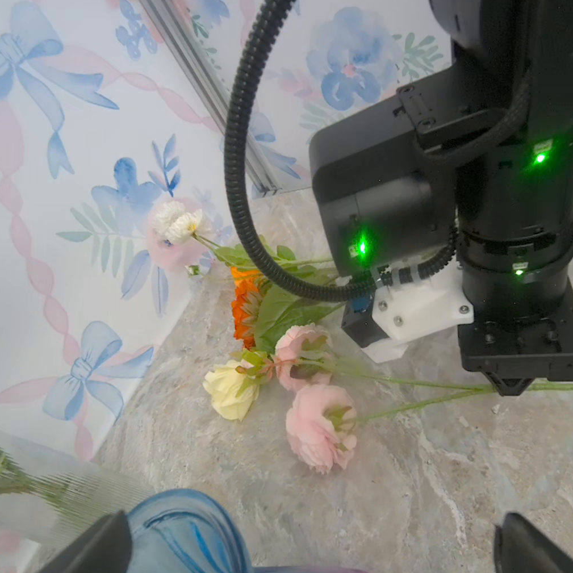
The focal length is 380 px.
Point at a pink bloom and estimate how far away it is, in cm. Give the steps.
Position in the image: (321, 440)
Opposite edges: (286, 429), (352, 429)
Size in the image = 352 - 286 = 66 px
Physical size ~ 6.6 cm
Distance = focal length * physical size / size in the image = 380 * 6.6 / 66 = 38.0 cm
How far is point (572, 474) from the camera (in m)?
0.291
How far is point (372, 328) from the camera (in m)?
0.276
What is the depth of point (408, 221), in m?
0.185
